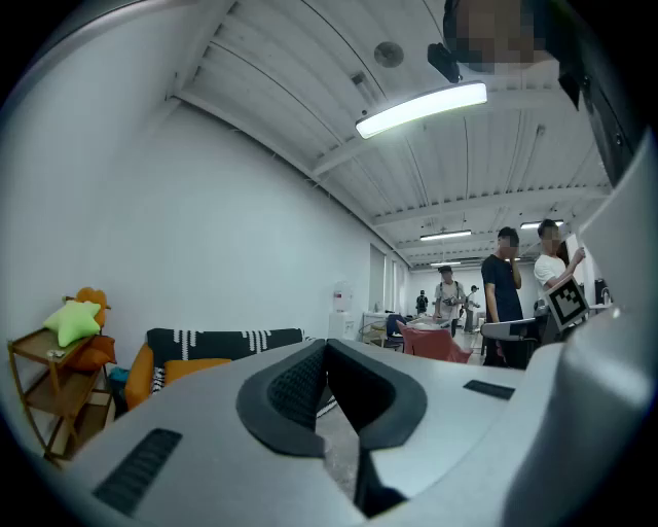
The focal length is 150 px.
Question: distance between the sofa at (222, 342) and the surface at (392, 187)? (Unit: metres) Answer in a sentence. If it isn't there, say n/a.
Answer: As the crow flies, the sofa at (222, 342) to the surface at (392, 187) is 2.95 m.

Question: the depth at the surface at (410, 281)? (Unit: metres) Answer in a sentence.
Answer: The depth at the surface at (410, 281) is 4.94 m.

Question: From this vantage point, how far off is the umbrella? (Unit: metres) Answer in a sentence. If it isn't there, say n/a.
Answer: n/a

